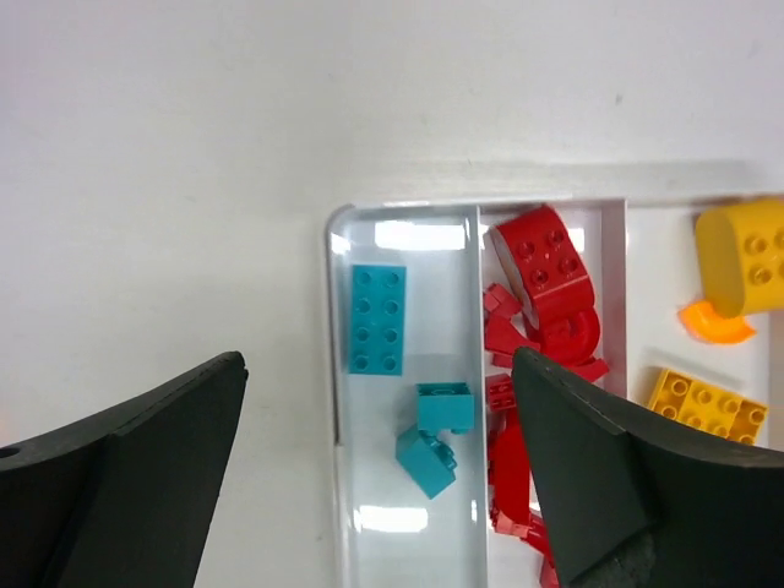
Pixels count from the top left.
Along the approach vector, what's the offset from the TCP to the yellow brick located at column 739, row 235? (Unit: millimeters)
106 mm

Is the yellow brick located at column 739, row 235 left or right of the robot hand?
right

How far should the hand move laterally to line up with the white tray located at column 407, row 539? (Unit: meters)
right: 0.013 m

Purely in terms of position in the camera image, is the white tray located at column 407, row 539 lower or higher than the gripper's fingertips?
lower

